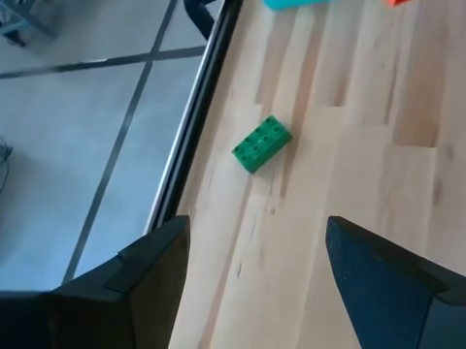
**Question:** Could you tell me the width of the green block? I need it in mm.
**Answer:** approx. 36 millimetres

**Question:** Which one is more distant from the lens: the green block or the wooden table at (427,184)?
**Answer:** the green block

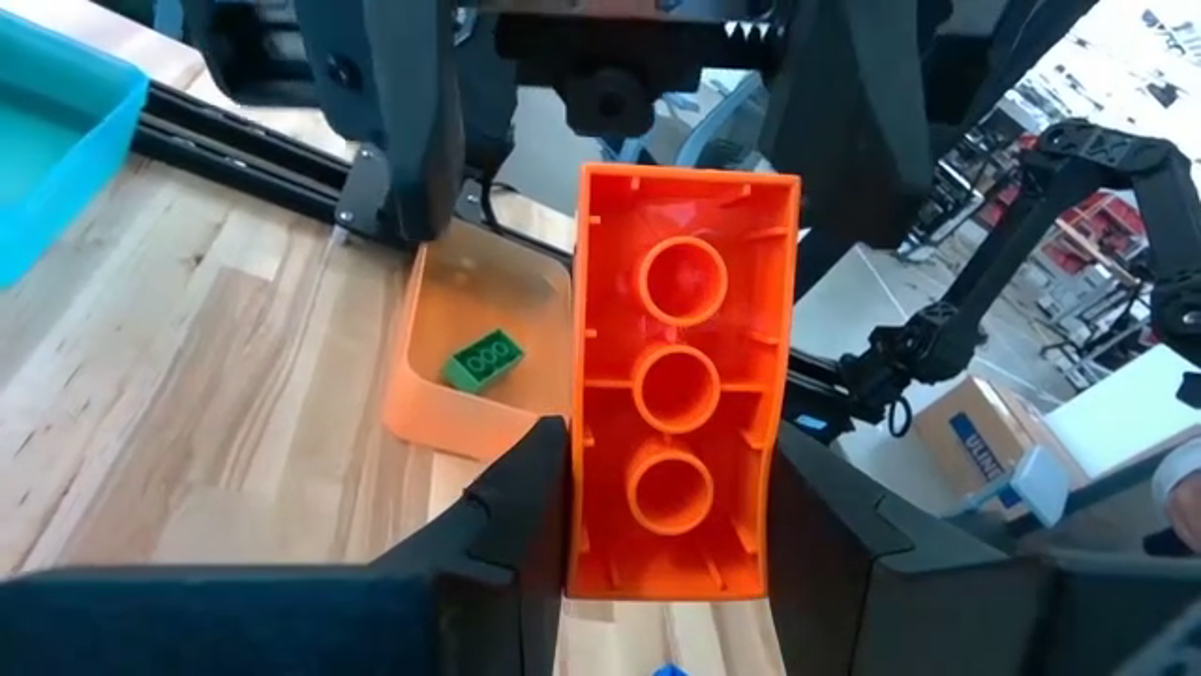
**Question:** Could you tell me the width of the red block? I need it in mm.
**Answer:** approx. 31 millimetres

